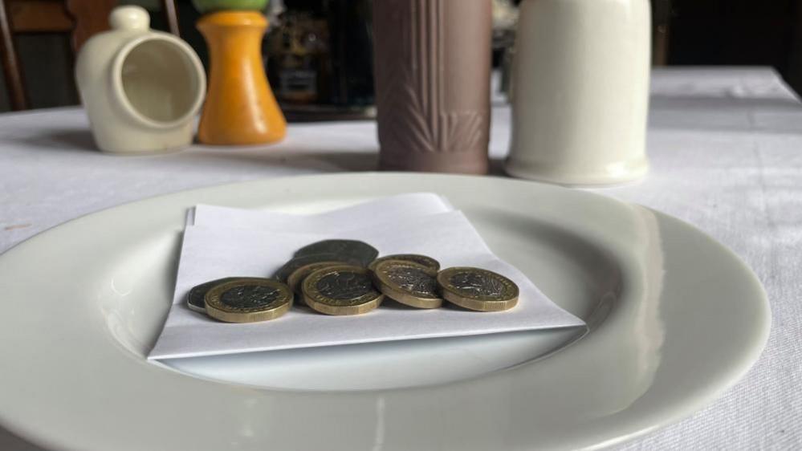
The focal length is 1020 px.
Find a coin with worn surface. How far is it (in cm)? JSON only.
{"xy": [248, 300], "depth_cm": 26.9}
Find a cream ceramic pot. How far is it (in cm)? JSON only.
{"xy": [140, 85], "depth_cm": 52.8}
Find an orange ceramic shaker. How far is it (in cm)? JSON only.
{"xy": [238, 83], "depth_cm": 50.3}
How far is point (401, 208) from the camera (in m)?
0.343
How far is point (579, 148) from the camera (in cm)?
39.6
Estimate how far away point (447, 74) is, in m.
0.405
